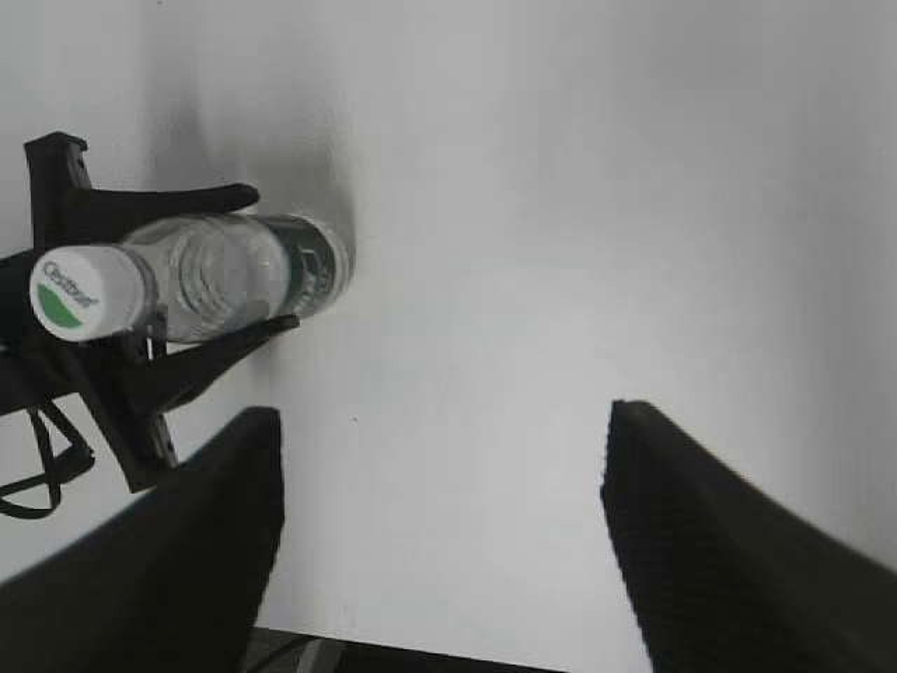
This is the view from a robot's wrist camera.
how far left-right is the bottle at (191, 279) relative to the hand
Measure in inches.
3.8 inches to the left
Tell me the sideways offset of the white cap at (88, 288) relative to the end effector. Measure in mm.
113 millimetres to the left
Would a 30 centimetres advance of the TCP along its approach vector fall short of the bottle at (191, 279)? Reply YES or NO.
NO
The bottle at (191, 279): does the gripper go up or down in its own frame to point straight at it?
down
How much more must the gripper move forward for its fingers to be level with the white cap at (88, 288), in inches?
4.4 inches
